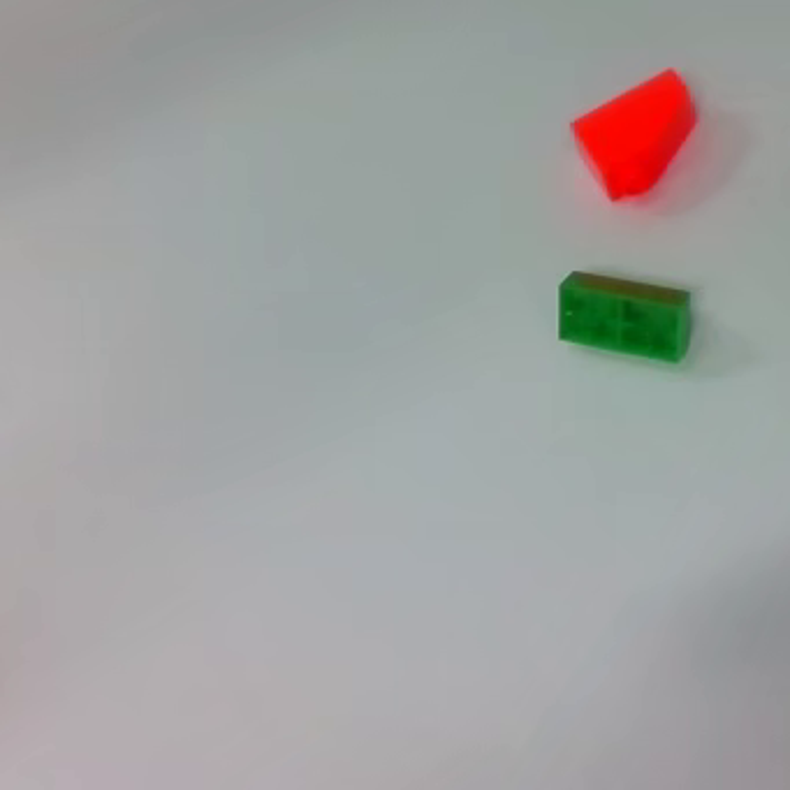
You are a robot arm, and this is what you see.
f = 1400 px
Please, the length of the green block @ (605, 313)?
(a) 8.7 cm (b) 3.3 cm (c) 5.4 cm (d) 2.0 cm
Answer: b
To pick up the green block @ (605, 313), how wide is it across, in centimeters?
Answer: 1.7 cm
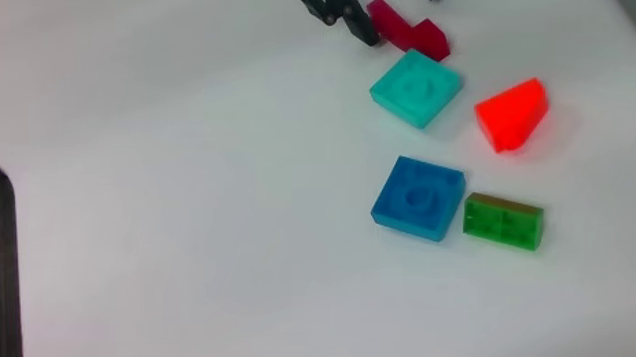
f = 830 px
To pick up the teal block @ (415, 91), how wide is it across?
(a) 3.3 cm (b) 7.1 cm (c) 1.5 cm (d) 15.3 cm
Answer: a
